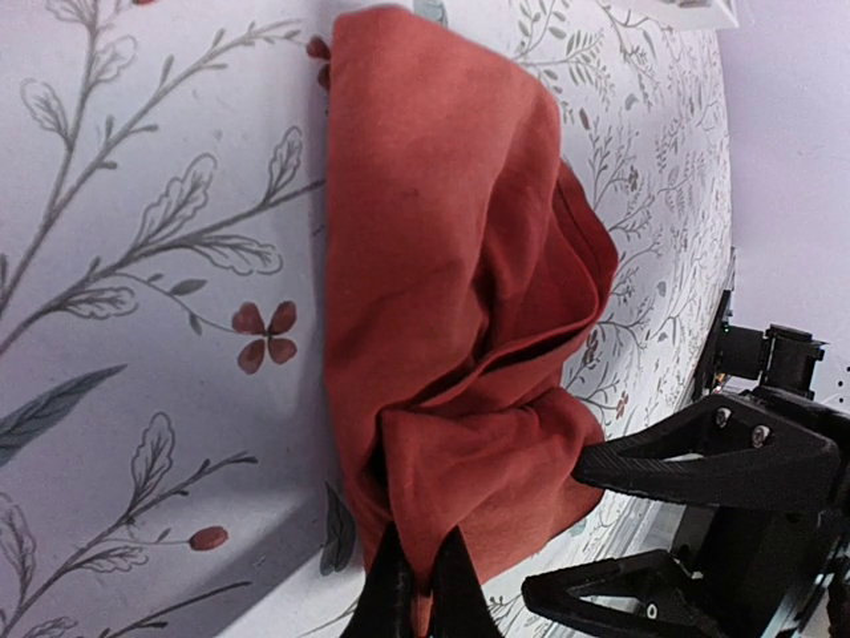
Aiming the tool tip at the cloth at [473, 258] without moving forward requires 0.4 in right and 2.3 in up.
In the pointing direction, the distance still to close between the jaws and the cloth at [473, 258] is 1.0 in.
